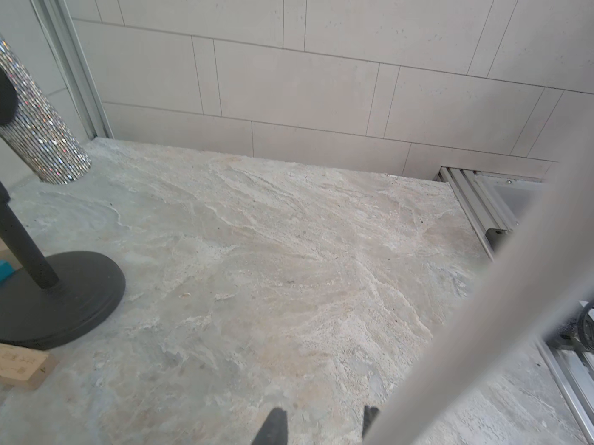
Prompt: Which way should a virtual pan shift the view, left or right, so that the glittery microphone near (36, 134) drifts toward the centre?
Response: left

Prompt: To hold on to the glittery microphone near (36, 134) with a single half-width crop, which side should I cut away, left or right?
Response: right

